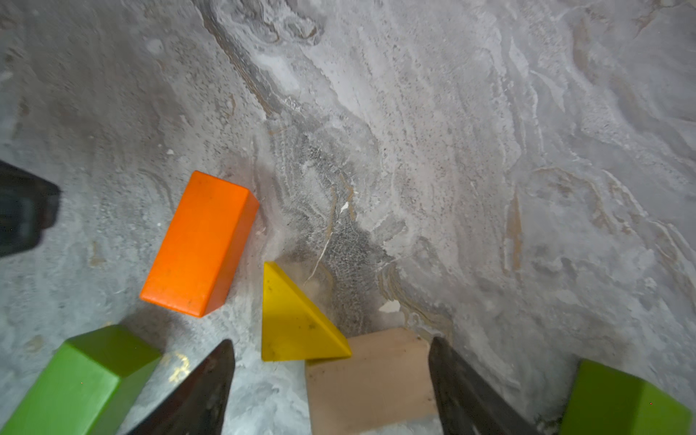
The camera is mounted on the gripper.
(1) How much distance separates the camera from point (123,314)?
Solution: That's 12.9 centimetres.
(2) The yellow wedge at (293,320): more than 20 centimetres from the lens or not? Reply YES or NO.
Solution: NO.
(3) Depth check: is the tan block at (372,380) in front of point (267,179) from the camera's point of view? Reply YES or NO.
Solution: YES.
(4) Which is further into the scene, the orange brick at (199,241) or point (202,127)?
Solution: Point (202,127) is further away.
(5) whats closer to the camera point (516,38) or point (241,140)
Solution: I'd say point (241,140).
